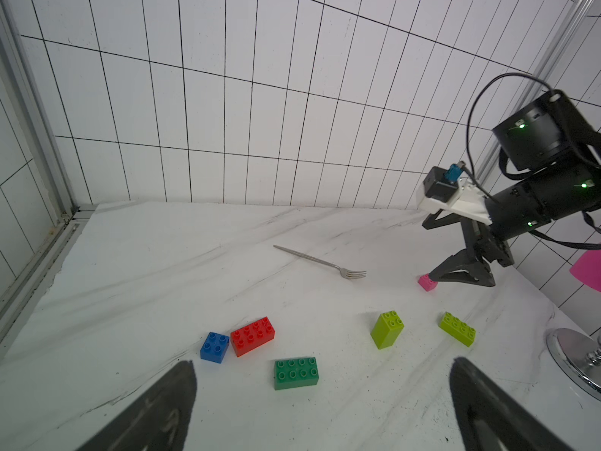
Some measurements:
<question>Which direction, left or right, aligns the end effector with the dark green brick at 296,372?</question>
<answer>Left</answer>
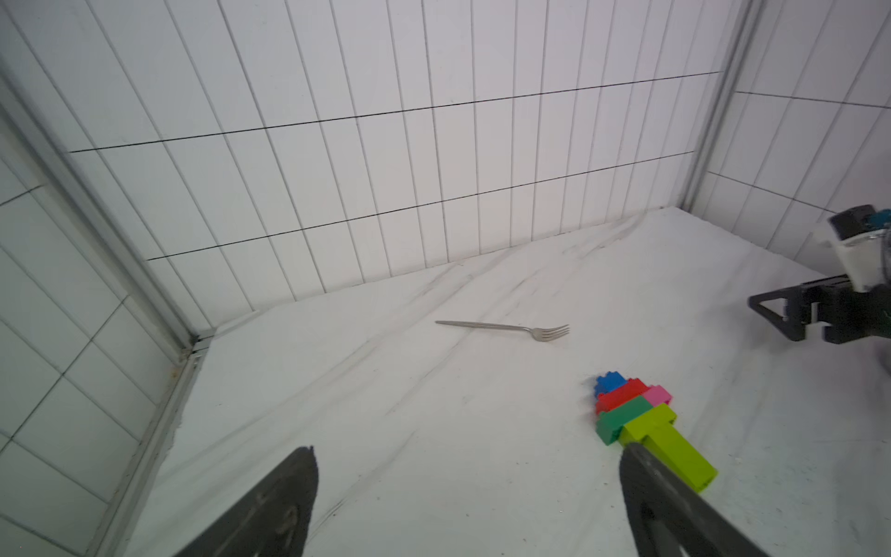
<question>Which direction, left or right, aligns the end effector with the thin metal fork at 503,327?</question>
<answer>Right</answer>
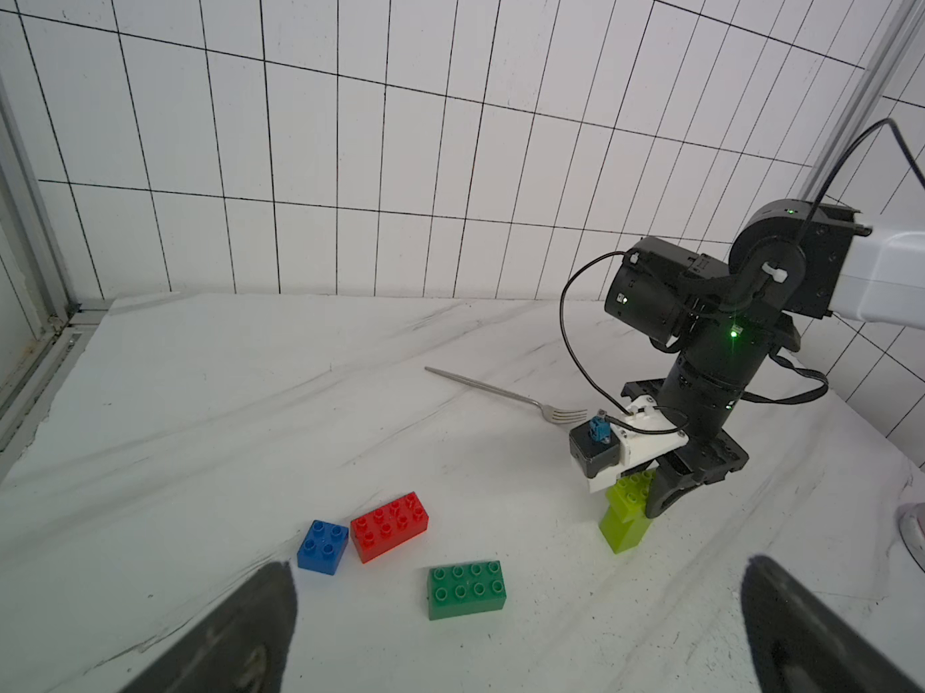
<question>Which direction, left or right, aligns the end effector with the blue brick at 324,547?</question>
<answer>Left</answer>
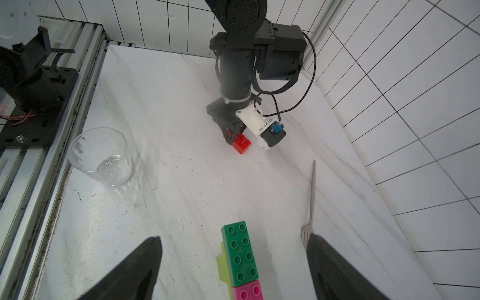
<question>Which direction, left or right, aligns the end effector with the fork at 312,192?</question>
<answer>Right</answer>
